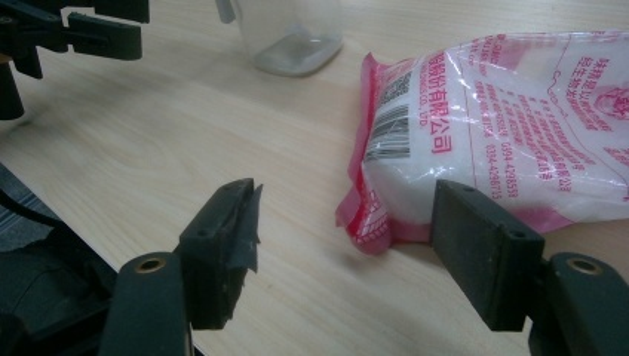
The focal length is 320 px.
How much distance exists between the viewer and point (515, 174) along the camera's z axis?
11.9 centimetres

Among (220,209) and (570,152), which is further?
(570,152)

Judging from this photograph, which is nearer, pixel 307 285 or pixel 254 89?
pixel 307 285

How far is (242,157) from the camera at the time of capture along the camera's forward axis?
21.5cm

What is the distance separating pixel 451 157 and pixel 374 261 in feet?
0.20

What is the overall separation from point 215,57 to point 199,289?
0.941 ft

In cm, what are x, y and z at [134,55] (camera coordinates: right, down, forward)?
(-12.6, -8.6, 22.5)

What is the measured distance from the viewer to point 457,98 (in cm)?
13.7

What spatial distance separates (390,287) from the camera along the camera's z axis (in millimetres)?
146

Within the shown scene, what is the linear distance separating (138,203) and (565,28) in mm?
339

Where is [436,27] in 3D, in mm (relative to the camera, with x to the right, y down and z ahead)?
(108, -132, 281)

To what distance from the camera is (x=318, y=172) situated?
0.20 m

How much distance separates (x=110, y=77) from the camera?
1.041 ft

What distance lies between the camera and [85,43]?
0.21 metres

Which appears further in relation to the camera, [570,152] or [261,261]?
[261,261]

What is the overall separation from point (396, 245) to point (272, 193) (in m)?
0.08

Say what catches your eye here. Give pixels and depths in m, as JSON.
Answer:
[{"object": "jar", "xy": [292, 37], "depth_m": 0.262}]

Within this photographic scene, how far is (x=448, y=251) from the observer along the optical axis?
92 millimetres
